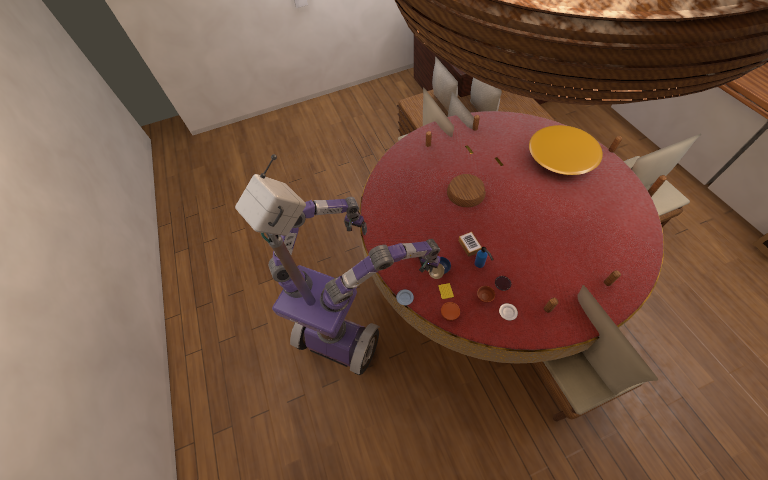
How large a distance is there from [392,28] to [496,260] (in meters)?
3.162

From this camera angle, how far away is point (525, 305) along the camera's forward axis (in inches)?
82.24

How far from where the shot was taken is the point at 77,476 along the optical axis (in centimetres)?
169.6

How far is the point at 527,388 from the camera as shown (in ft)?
8.351

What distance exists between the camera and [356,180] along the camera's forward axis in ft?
12.057

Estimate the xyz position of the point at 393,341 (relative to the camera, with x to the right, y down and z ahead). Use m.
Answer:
(0.071, 0.762, 2.784)

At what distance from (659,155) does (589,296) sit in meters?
1.282

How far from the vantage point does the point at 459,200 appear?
2.462 metres

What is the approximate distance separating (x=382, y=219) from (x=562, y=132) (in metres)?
1.461

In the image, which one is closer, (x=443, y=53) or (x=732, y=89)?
(x=443, y=53)

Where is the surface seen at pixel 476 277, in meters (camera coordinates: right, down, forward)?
(0.549, 0.223, 2.202)

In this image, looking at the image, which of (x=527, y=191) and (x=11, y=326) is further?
(x=527, y=191)

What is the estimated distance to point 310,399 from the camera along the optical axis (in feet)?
8.541

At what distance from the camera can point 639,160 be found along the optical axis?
2.495 m

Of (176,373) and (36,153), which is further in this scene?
(176,373)

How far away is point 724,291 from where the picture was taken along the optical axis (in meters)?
2.817

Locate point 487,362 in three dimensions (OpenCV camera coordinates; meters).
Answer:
(0.741, 0.877, 2.656)

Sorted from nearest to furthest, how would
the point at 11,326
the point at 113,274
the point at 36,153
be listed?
the point at 11,326 < the point at 36,153 < the point at 113,274

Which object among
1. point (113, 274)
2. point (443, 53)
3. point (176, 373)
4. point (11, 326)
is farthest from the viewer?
point (176, 373)

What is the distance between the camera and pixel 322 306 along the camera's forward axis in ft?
6.521

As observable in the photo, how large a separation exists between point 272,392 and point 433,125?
2.339 m

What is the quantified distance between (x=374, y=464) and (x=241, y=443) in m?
0.904

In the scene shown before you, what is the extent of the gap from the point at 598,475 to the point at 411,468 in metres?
1.134
